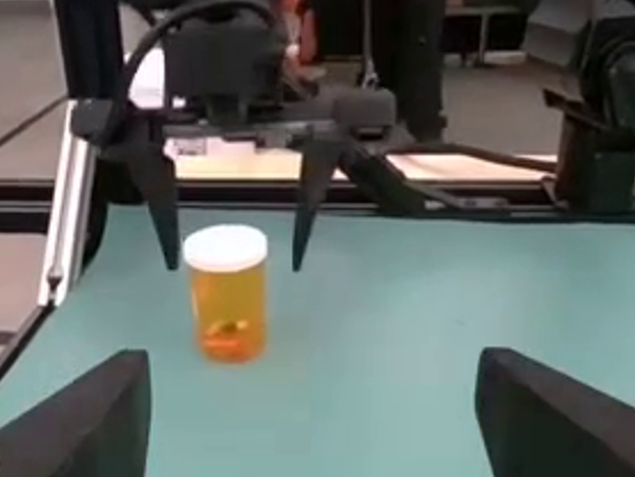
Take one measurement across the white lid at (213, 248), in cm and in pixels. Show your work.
True size ≈ 4.4 cm
Endpoints: (183, 248), (266, 248)
Size in pixels = 266 - 183 = 83 px
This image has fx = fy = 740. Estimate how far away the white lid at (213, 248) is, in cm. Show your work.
Distance = focal length · true size / size in pixels = 740 · 4.4 / 83 = 39.2 cm
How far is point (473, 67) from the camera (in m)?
4.154
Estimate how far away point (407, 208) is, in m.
0.544
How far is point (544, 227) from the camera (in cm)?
52.6
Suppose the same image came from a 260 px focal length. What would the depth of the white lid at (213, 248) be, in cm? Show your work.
Distance = focal length · true size / size in pixels = 260 · 4.4 / 83 = 13.8 cm
